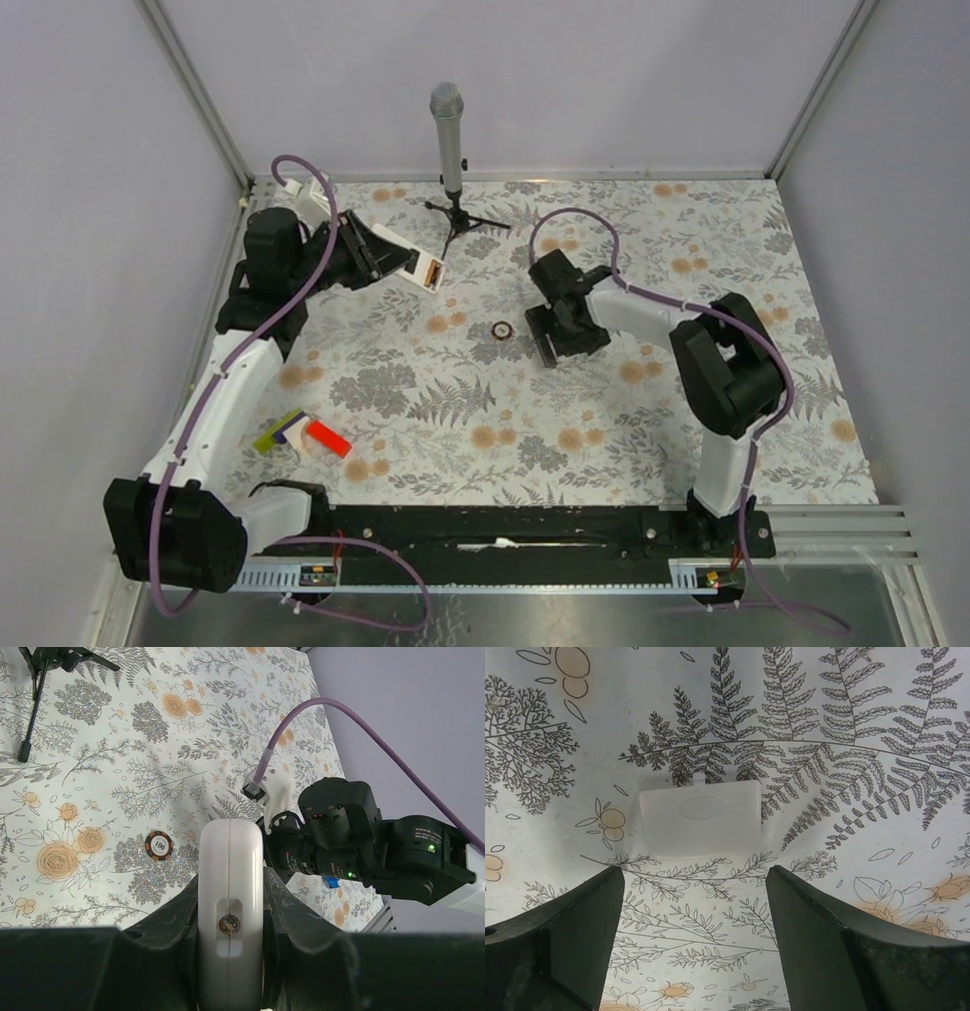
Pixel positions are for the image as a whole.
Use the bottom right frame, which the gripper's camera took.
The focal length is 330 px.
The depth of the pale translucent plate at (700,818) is 138mm.
